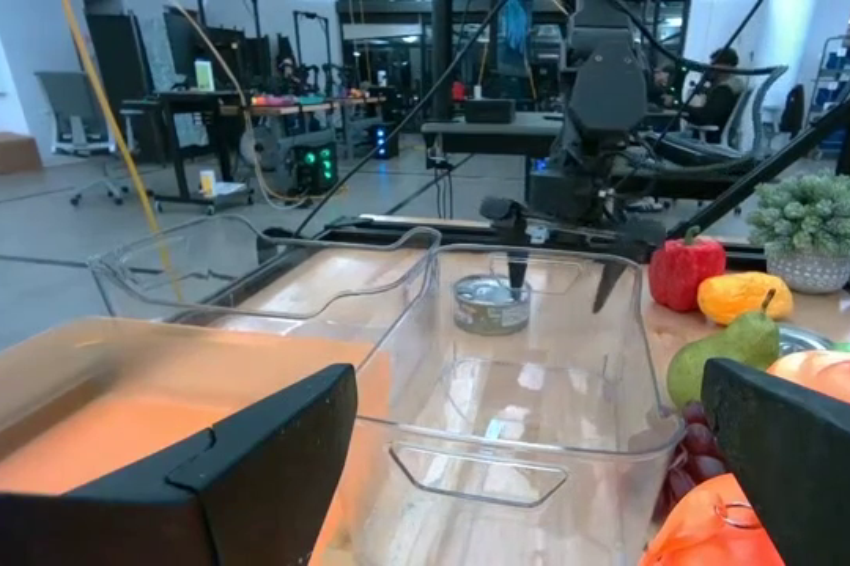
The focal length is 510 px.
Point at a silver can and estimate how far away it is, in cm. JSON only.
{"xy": [491, 304], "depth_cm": 48.5}
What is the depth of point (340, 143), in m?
4.662
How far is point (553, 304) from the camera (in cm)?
47.6
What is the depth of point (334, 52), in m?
4.223
